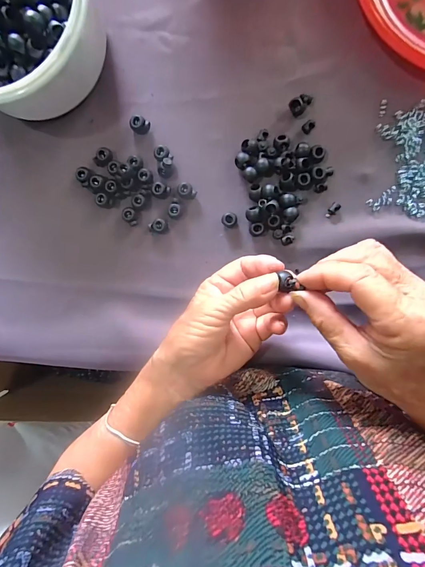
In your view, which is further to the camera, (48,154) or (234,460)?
(48,154)

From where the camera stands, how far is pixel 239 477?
19.6 centimetres

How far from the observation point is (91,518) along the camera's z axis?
219 millimetres

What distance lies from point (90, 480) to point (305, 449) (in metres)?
0.182

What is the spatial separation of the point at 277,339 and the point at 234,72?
263 millimetres

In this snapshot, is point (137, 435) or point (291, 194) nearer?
point (137, 435)

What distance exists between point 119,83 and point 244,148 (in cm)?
14.1

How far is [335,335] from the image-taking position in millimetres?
208

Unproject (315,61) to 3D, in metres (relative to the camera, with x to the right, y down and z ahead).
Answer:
(0.098, -0.211, 0.302)

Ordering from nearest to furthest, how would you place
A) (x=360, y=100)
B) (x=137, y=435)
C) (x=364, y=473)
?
(x=364, y=473)
(x=137, y=435)
(x=360, y=100)

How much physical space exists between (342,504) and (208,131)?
1.047 feet

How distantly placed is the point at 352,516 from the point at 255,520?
0.170 feet

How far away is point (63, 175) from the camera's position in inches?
13.04

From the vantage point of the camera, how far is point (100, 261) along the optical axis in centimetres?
34.0

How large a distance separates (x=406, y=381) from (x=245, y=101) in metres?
0.279

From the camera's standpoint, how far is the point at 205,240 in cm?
32.9

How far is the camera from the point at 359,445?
21.1 cm

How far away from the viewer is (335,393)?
26.5cm

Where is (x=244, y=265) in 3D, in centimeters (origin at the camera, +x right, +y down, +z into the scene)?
(2.6, -1.5, 26.3)

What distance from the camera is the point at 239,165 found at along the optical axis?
309 mm

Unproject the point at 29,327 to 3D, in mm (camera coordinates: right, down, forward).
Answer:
(-198, 48, 344)

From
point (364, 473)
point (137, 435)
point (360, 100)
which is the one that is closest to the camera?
point (364, 473)

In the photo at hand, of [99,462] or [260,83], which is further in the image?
[260,83]
